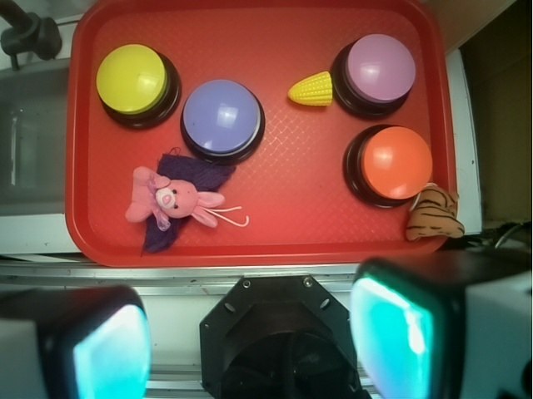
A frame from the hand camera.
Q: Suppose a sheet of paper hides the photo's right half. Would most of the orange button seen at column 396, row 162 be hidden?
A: Yes
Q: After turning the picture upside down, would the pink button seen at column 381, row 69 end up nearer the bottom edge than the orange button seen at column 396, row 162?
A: Yes
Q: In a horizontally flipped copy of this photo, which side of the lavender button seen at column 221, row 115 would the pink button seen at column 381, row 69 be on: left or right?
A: Left
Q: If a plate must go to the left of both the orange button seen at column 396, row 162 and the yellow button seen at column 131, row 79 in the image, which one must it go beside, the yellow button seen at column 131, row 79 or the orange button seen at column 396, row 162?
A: The yellow button
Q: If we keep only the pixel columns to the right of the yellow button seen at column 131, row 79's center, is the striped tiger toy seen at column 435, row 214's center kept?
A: Yes
